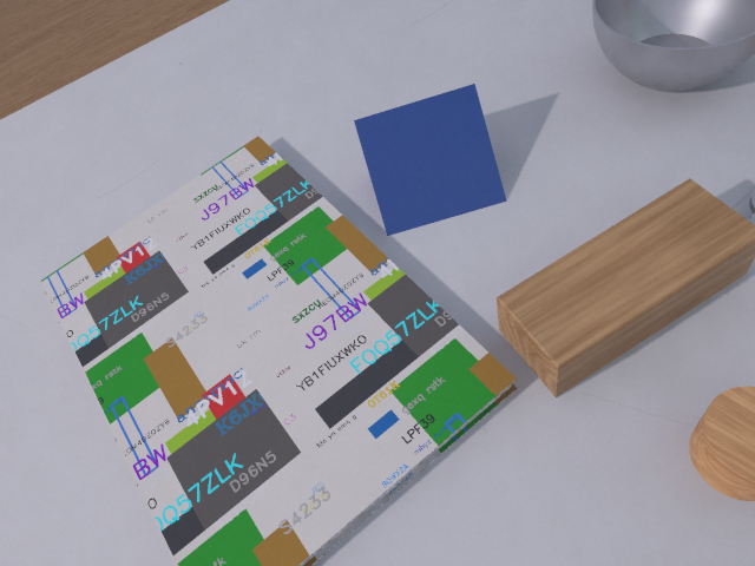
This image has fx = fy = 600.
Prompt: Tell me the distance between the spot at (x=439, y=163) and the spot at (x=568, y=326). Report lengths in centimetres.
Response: 12.0

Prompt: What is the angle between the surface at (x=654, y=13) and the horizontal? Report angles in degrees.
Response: 52

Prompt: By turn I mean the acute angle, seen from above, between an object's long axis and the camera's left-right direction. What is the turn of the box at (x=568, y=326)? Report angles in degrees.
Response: 29

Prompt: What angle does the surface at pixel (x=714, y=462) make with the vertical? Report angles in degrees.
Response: 0

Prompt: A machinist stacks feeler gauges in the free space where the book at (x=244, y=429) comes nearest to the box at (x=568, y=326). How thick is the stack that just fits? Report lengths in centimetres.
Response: 1.0

